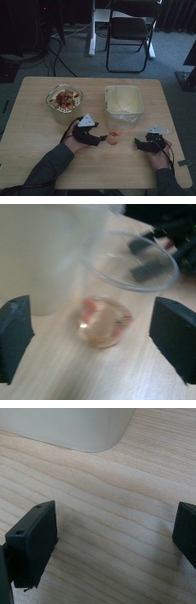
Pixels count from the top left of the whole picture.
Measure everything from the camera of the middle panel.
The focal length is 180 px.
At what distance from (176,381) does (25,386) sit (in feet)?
0.464

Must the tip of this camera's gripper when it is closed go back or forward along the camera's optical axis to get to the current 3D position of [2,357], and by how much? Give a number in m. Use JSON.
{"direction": "back", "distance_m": 0.049}

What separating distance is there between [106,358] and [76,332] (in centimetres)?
4.1

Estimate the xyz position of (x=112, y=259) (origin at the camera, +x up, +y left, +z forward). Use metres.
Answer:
(0.071, -0.022, 0.296)

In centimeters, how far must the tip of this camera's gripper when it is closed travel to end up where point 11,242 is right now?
8.0

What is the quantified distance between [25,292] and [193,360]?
143 mm

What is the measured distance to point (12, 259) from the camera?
0.138 meters

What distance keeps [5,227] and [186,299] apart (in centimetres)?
24.6

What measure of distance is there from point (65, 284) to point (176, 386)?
0.480 feet

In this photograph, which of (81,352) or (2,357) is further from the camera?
(81,352)

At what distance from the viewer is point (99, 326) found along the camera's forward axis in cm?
18.0

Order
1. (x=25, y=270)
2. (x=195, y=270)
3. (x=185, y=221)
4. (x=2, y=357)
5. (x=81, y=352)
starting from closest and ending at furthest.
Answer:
(x=2, y=357), (x=25, y=270), (x=81, y=352), (x=195, y=270), (x=185, y=221)

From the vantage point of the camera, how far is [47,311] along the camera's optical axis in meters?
0.191

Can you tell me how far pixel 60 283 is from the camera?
17.5 centimetres

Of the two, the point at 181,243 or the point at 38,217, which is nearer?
the point at 38,217

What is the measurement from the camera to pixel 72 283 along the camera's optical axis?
0.666ft

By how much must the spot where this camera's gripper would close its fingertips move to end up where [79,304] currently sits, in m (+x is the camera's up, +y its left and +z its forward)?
(0.003, 0.019, 0.105)

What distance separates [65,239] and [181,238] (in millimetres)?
199

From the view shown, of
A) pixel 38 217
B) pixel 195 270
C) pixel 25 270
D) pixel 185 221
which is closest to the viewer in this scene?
pixel 38 217

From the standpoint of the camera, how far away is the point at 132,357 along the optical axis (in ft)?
0.617

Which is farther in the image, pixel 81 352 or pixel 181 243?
pixel 181 243

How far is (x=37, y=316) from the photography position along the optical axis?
0.193m

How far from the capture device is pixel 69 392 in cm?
15.1

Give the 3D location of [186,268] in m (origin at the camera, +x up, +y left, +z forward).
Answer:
(0.039, -0.101, 0.219)

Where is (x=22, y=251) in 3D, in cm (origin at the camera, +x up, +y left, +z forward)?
(3.9, 5.8, 13.0)

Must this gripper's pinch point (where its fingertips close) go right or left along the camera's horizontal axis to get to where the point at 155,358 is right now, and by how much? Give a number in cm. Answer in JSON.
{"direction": "right", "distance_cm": 6.3}

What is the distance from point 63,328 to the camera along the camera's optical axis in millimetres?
191
